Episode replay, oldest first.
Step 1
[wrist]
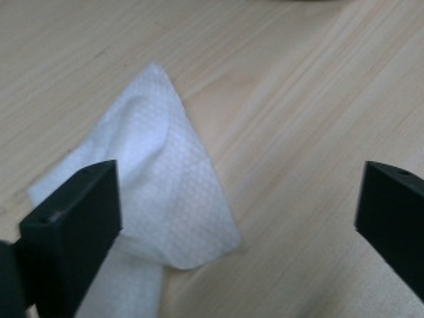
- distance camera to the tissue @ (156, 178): 13.8 cm
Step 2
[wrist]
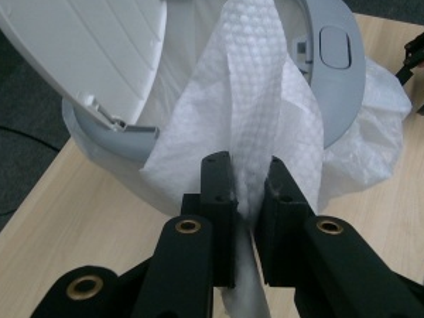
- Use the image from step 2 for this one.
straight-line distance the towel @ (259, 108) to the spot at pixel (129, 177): 15.8 cm
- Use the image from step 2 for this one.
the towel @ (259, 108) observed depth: 9.5 cm
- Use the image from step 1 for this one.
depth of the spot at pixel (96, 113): 18.5 cm
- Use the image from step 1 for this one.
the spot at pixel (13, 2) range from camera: 27.4 cm
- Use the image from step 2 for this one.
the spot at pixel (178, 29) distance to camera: 29.6 cm
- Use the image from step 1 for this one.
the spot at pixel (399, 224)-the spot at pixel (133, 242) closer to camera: The spot at pixel (399, 224)
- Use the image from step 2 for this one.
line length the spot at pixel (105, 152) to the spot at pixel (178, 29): 15.6 cm
